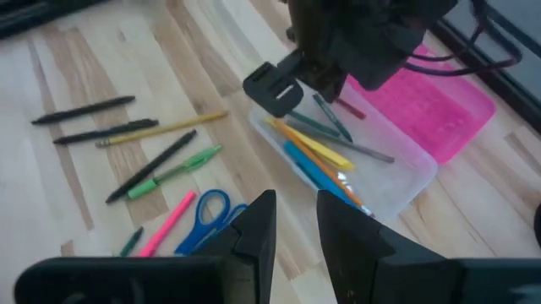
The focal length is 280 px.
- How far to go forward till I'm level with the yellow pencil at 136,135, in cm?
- 26.9 centimetres
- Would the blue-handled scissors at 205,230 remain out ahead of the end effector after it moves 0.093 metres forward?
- yes
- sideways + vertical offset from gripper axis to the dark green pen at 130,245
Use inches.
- 7.1 inches to the left, 6.4 inches down
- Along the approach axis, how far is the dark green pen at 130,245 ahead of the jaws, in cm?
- 17.1 centimetres
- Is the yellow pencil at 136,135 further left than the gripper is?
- yes
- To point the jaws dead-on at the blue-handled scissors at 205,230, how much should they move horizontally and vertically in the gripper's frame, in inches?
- 3.5 inches to the left, 5.7 inches down
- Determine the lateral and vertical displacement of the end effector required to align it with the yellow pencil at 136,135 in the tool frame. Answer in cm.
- 19.9 centimetres to the left, 5.4 centimetres down
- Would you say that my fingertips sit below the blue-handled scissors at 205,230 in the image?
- no
